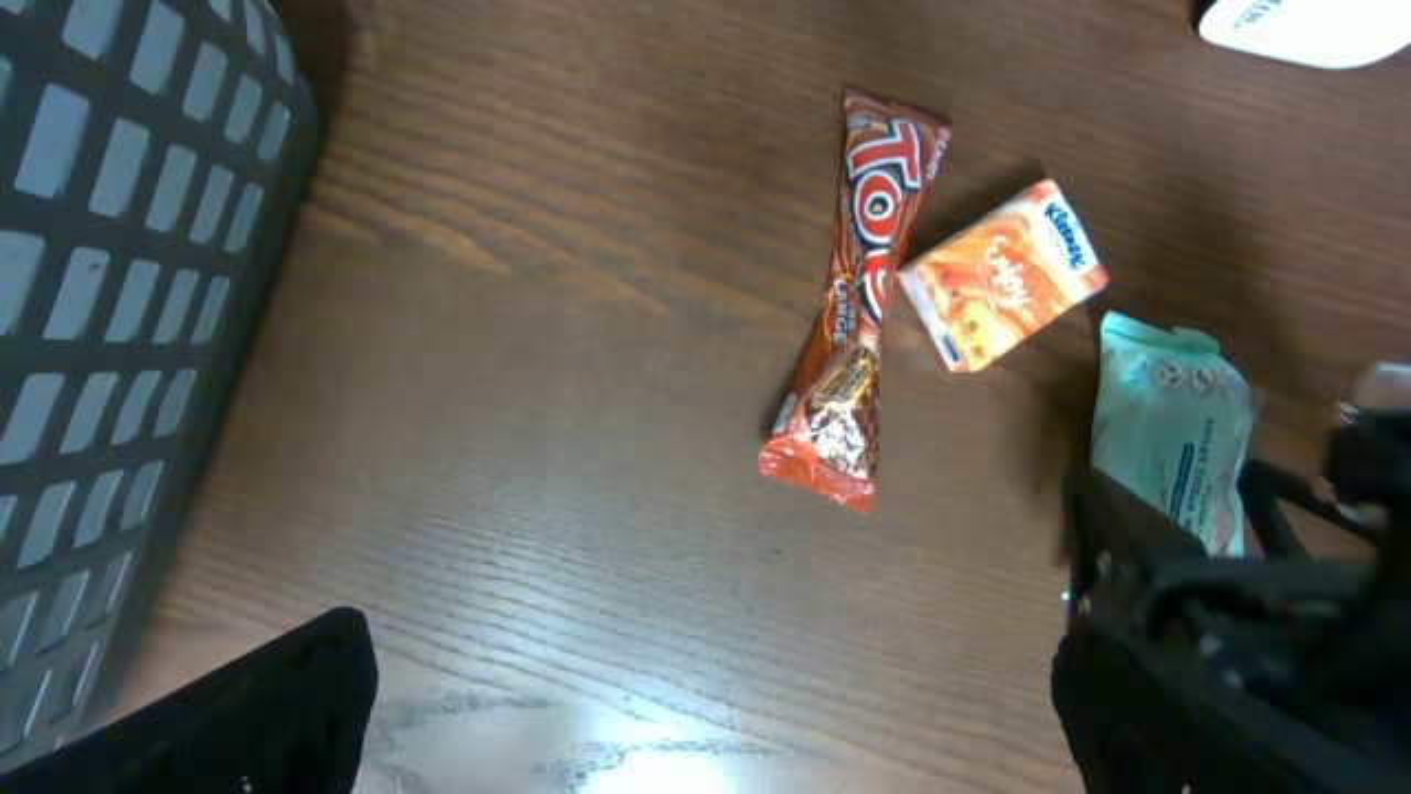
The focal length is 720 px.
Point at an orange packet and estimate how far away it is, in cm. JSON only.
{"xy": [993, 285], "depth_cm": 29.7}
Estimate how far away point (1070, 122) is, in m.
0.328
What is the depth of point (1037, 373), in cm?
32.9
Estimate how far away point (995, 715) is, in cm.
33.1
